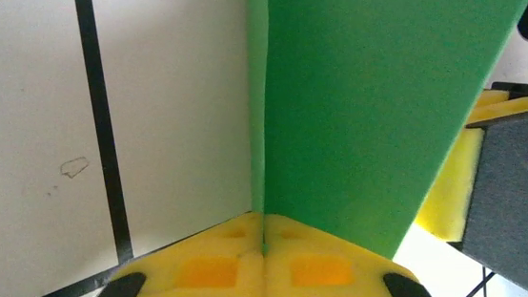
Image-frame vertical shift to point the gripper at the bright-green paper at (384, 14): up
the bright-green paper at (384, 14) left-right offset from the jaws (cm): right by 3.0
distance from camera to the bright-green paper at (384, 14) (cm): 9.1
